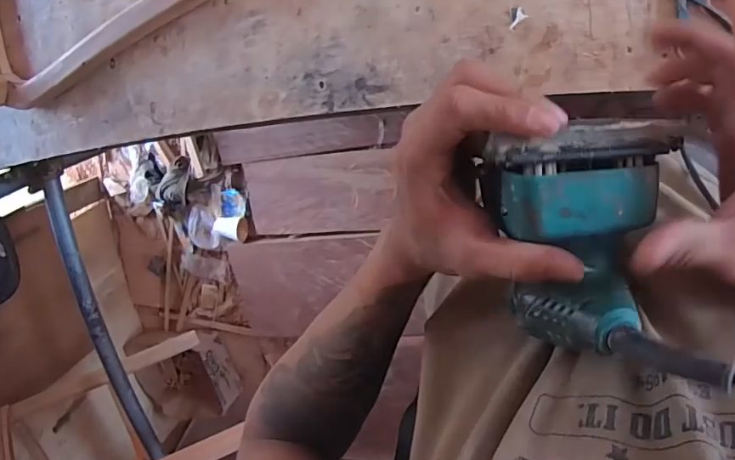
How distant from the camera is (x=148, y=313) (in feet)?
5.902

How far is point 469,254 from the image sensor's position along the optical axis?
267 millimetres

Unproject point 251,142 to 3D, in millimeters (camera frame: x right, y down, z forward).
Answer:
(-348, -245, 1499)

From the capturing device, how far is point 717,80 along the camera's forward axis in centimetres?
23.2

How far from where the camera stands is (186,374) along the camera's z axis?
1828 millimetres

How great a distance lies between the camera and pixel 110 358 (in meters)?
1.028

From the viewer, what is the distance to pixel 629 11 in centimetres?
49.2

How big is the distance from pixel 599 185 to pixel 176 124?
1.940ft

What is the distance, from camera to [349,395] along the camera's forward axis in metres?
0.384

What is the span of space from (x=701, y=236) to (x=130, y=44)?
70.0 cm

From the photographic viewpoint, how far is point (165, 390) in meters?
1.868

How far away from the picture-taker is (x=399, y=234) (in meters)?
0.319

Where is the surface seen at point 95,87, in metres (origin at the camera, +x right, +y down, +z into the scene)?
(-0.419, -0.193, 0.684)

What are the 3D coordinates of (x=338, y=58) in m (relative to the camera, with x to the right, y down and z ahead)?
(-0.040, -0.197, 0.590)
